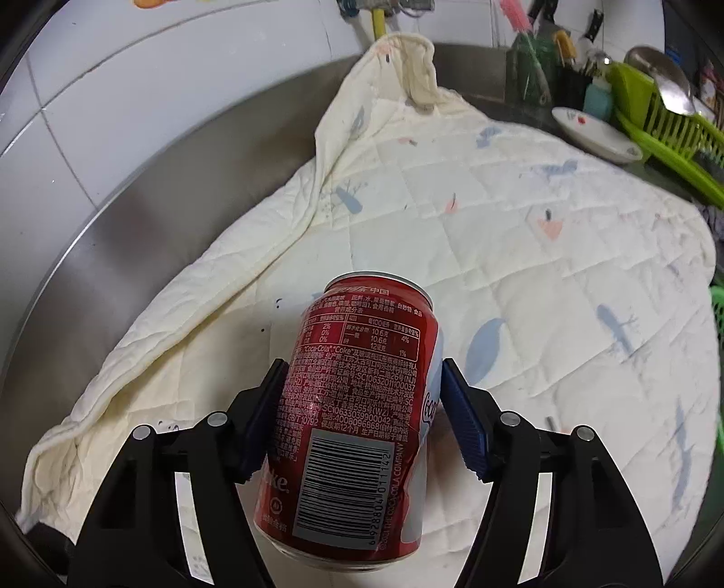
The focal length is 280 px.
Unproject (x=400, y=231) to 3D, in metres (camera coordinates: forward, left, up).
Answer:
(0.217, -0.029, 0.048)

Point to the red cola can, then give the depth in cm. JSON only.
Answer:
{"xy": [358, 416], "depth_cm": 7.6}

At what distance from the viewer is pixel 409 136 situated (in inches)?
12.38

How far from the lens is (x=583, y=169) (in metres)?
0.242

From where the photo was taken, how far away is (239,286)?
0.640 feet

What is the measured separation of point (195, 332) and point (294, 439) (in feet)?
0.504

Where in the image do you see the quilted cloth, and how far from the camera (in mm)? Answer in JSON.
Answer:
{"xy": [521, 235], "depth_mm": 196}

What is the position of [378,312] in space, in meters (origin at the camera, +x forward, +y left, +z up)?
(0.096, -0.005, -0.007)

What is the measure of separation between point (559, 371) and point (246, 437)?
165 mm

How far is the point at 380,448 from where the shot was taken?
0.072m

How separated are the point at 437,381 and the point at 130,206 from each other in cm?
22.7

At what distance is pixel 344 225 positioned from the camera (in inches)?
9.06

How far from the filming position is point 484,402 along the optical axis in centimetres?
8.1

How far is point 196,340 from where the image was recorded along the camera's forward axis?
180 mm

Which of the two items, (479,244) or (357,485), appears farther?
(479,244)

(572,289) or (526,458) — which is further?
(572,289)

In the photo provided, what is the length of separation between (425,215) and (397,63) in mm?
249

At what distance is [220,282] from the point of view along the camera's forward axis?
0.187m

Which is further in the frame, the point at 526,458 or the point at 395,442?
the point at 395,442
